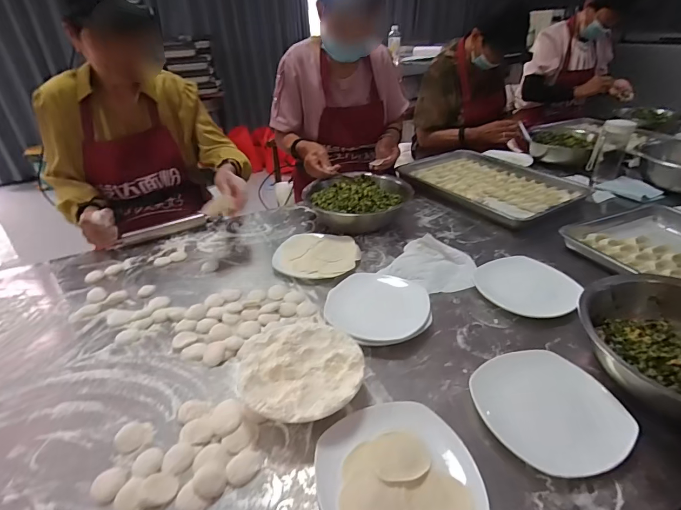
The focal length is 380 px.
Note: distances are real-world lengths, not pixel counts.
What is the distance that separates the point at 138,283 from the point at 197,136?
47.1cm

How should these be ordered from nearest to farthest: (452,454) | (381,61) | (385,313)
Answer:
1. (452,454)
2. (385,313)
3. (381,61)

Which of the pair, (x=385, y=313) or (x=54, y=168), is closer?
(x=385, y=313)

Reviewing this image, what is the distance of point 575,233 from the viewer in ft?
2.983

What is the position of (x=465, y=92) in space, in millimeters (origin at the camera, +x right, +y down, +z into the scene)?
(504, -659, 1532)

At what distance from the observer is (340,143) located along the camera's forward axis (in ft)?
4.030

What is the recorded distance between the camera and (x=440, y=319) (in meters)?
0.688

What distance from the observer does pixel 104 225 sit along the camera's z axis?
2.828 ft

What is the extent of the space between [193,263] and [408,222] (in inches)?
21.83

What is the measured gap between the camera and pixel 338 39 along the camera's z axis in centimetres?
105.8

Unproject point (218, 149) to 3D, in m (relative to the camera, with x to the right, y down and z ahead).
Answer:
(-0.337, -0.289, 1.042)

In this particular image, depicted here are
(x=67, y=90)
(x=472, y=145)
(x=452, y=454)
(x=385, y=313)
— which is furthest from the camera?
(x=472, y=145)

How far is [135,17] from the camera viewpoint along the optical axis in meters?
0.864

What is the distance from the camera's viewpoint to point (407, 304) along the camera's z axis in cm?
67.8

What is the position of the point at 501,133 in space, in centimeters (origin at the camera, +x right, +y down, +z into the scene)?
(62.4, -47.3, 147.2)

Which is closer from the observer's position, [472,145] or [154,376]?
[154,376]

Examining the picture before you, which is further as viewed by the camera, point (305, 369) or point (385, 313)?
point (385, 313)

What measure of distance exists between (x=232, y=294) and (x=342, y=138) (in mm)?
680

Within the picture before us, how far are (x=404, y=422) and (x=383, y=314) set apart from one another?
0.212 metres

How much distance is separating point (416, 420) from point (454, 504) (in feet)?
0.336

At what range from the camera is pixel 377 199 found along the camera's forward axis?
0.952 meters

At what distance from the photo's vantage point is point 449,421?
1.691ft

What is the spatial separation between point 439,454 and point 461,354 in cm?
20.0
